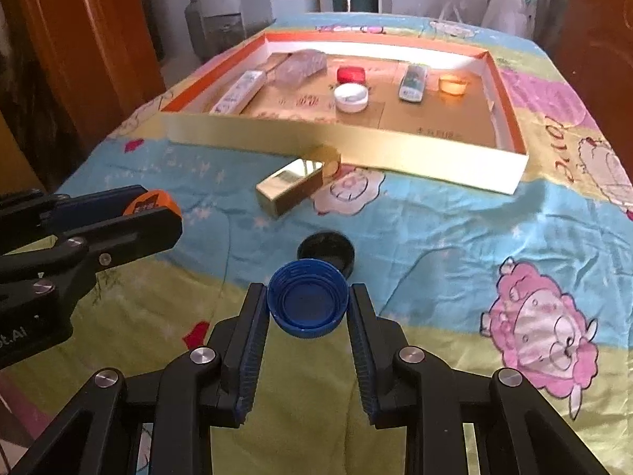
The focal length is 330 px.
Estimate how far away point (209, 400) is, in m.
0.067
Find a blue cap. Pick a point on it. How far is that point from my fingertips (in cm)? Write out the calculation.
Where the fingertips would meet: at (313, 298), depth ≈ 12.9 cm
Blue cap: at (305, 293), depth ≈ 12.1 cm
Forward = object depth - fingertip depth = 12.1 - 12.9 = -0.8 cm
Right of the fingertips ≈ -0.3 cm
Down from the fingertips ≈ -0.4 cm
Total distance = √(forward² + right² + down²) = √((-0.8)² + (-0.3)² + (-0.4)²) = 0.9 cm
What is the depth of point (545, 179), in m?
0.204
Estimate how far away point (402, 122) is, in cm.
26.4
